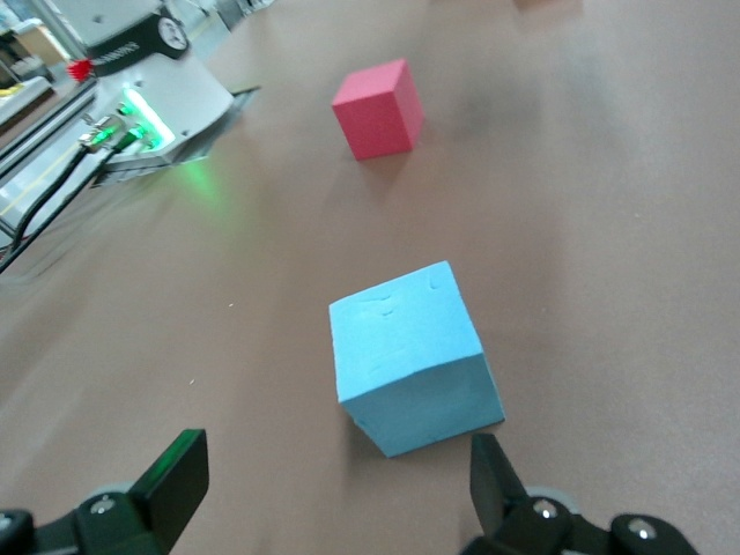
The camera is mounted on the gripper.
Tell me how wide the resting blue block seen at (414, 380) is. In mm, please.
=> 63
